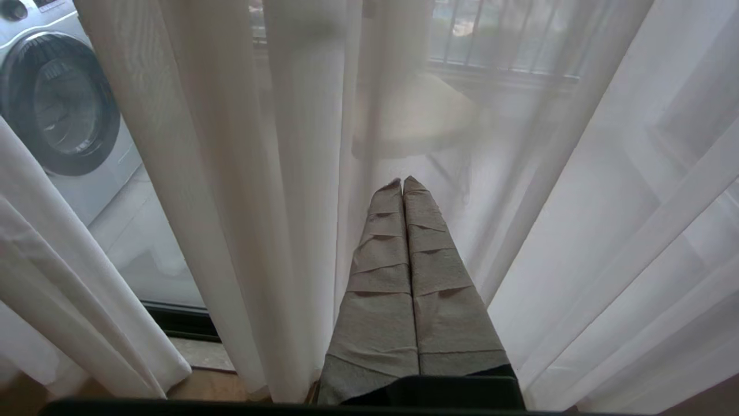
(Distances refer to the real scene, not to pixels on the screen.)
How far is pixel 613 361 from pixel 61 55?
1.753 metres

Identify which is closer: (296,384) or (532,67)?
(532,67)

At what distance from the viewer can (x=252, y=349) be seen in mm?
773

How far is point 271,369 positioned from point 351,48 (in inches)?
25.25

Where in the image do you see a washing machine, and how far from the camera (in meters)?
(63, 110), 1.195 meters

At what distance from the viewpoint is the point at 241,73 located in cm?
37.5

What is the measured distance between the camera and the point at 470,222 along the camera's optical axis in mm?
564

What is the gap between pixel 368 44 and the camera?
407mm

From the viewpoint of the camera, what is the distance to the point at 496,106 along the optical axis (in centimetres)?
45.7

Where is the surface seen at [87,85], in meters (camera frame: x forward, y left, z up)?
(1.276, 0.979, 0.429)

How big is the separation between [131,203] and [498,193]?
5.052 feet

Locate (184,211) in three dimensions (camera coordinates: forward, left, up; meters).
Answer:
(0.511, 0.256, -0.002)

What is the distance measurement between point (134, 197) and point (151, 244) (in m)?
0.287

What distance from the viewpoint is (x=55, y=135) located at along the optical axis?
1.165m

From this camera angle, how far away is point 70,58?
3.889 ft

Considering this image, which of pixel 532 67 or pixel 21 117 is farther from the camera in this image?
pixel 21 117

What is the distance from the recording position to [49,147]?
3.754 ft
